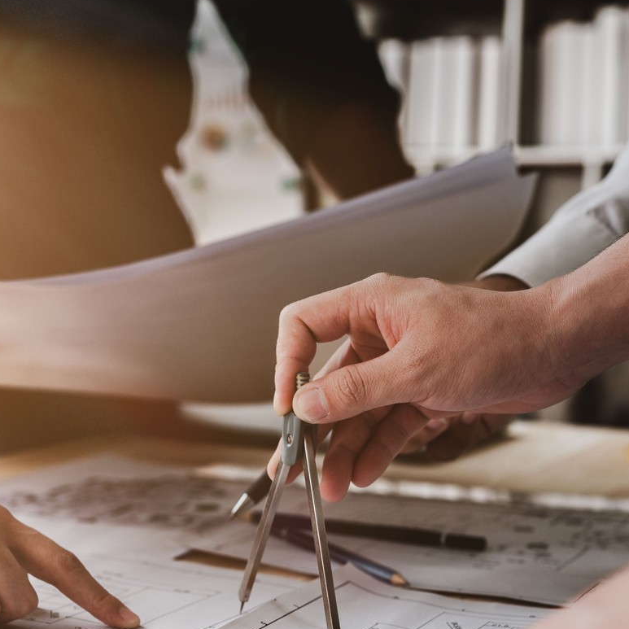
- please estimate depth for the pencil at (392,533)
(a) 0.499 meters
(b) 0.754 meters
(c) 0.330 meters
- (b) 0.754 meters
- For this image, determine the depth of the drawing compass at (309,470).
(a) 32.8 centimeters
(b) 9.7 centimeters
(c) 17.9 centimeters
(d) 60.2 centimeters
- (d) 60.2 centimeters
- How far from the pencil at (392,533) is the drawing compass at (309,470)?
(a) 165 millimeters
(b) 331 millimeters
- (a) 165 millimeters
